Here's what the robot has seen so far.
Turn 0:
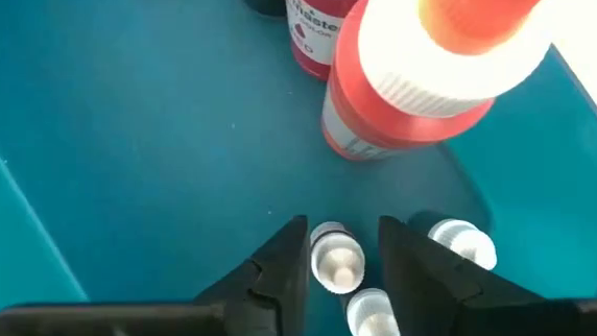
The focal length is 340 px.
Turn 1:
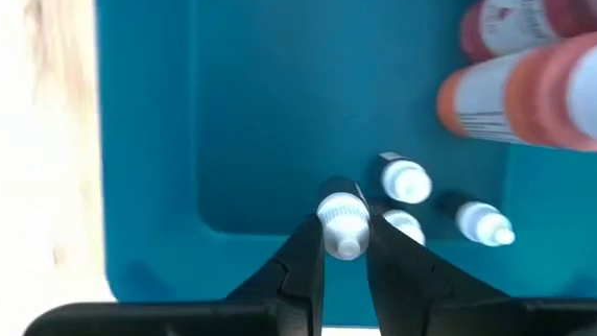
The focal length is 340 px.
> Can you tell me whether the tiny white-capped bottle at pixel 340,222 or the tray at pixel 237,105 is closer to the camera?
tiny white-capped bottle
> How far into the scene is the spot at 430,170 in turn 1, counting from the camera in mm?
179
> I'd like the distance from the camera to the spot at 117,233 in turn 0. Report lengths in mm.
150
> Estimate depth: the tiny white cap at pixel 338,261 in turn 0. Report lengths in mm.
106
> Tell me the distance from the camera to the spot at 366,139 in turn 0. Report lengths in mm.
82
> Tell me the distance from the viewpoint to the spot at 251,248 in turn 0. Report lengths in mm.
147
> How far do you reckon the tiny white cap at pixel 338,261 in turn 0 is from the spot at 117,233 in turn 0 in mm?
102
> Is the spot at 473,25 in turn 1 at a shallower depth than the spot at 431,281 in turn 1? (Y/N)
N
